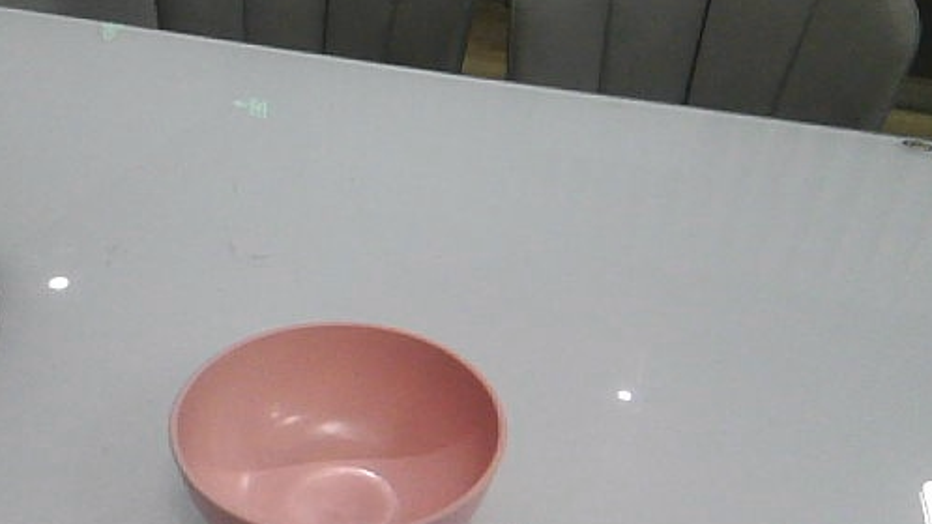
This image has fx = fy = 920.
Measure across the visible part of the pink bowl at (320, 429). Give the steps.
Actual size ≈ 12.9 cm
Opposite edges: (170, 441), (501, 450)
Size in the image = sqrt((501 - 170)^2 + (450 - 441)^2) = 331 px
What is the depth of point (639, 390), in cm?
48.8
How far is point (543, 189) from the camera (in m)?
0.681
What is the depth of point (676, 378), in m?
0.497
